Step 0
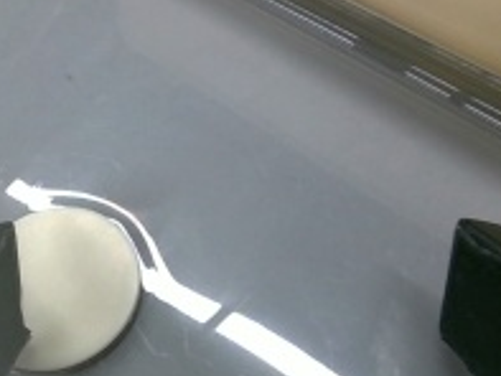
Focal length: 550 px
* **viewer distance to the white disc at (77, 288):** 107 mm
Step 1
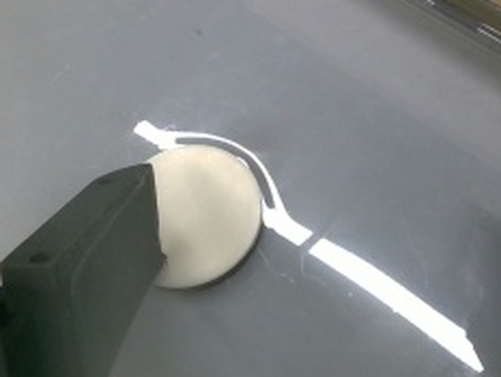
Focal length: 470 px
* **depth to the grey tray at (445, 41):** 128 mm
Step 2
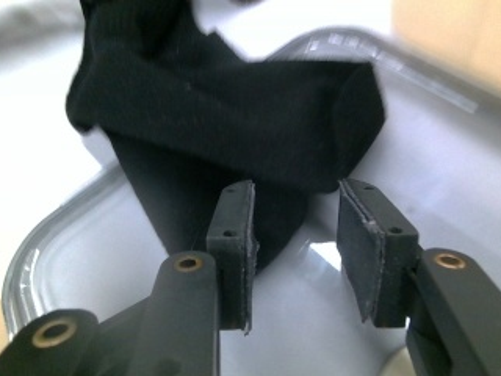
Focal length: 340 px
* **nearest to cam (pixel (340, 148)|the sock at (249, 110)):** pixel (340, 148)
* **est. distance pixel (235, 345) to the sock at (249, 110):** 94 mm
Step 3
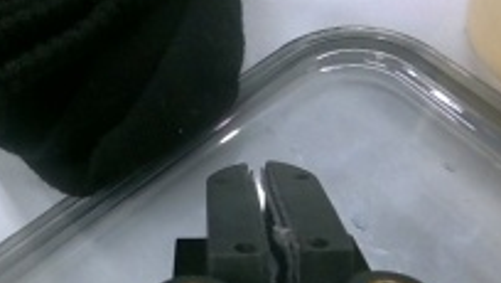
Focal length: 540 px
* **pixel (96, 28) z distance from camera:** 124 mm
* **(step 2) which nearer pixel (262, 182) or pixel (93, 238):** pixel (262, 182)
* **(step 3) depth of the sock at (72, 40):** 123 mm
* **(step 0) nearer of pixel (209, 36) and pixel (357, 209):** pixel (357, 209)
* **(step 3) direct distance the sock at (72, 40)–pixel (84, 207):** 42 mm
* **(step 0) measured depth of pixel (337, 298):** 112 mm
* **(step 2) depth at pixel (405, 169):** 128 mm
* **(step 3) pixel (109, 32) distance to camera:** 126 mm
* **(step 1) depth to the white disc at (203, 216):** 111 mm
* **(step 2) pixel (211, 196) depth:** 128 mm
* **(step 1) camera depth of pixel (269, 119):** 125 mm
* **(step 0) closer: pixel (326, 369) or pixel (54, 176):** pixel (326, 369)
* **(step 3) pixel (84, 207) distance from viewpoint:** 134 mm
